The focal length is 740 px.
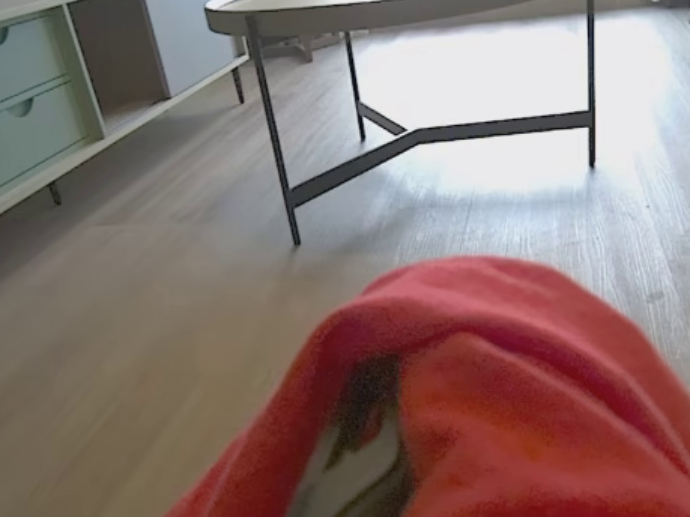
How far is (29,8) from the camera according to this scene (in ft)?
5.226

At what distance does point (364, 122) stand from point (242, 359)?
39.91 inches

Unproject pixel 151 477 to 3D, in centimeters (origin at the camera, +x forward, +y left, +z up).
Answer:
(95.5, 23.8, -27.1)

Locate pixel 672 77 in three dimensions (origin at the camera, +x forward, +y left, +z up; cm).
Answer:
(200.2, -92.7, 51.2)

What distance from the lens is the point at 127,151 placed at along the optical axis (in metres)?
2.308

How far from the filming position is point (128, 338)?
1274mm

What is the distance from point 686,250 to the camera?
1.174 metres

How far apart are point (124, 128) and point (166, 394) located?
0.965 metres

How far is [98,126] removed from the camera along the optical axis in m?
1.810

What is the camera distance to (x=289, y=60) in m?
2.993

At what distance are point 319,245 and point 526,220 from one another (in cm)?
40.4

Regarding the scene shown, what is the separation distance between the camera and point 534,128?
155.6cm

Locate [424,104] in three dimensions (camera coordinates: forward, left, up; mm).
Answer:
(2116, -233, 446)

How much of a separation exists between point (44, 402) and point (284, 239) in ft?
1.799

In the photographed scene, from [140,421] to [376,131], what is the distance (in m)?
1.163

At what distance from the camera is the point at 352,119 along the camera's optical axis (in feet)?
7.058

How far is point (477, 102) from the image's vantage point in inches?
80.94
